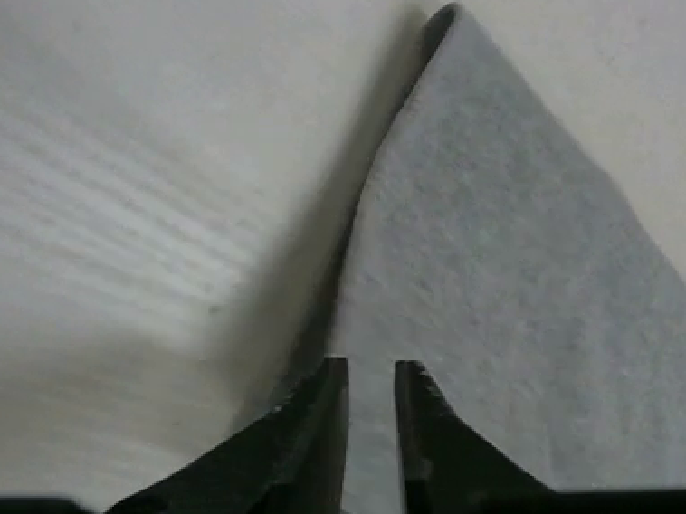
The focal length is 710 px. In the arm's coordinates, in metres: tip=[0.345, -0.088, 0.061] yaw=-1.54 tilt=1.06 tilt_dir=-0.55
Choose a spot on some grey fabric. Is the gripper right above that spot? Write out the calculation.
Grey fabric: pixel (549, 308)
Where the gripper would land: (237, 352)
Gap right in the picture ≈ 0.138 m
Gap up in the picture ≈ 0.005 m
Picture right, in the arm's axes = (cos(yaw), sin(yaw)) = (cos(-1.54), sin(-1.54)) = (0.031, -1.000)
Picture up, in the arm's axes = (-sin(yaw), cos(yaw)) = (1.000, 0.031)
Move = gap right × picture right + gap up × picture up = 0.138 × (0.031, -1.000) + 0.005 × (1.000, 0.031) = (0.009, -0.138) m
Goal = tip + move = (0.345, -0.088) + (0.009, -0.138) = (0.354, -0.226) m
Distance to move = √(0.009² + (-0.138)²) = 0.138 m
Lined up (within 0.02 m)? 0.138 ≥ 0.02, so no
